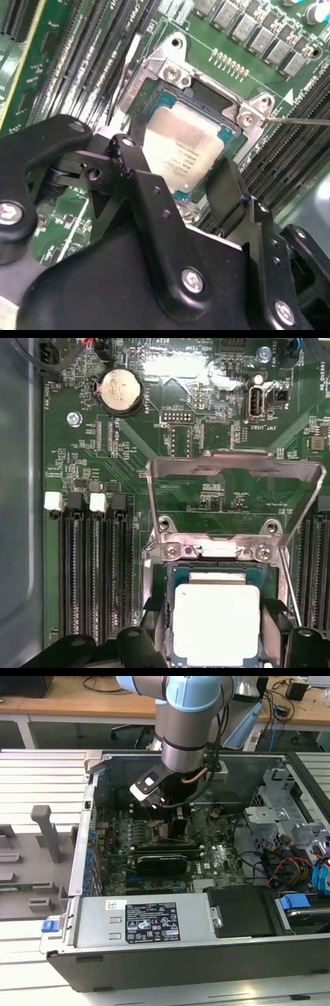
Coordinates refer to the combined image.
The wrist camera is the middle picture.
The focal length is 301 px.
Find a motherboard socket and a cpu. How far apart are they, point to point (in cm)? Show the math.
Motherboard socket: at (170, 584), depth ~ 15.5 cm
Cpu: at (215, 621), depth ~ 14.4 cm
Offset across the image ~ 2.7 cm
Depth offset = 15.5 - 14.4 = 1.1 cm
Total distance = sqrt(offset across the image**2 + depth offset**2) = sqrt(2.7**2 + 1.1**2) = 2.9 cm
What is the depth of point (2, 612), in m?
0.128
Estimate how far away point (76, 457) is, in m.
0.154
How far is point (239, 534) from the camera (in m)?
0.155
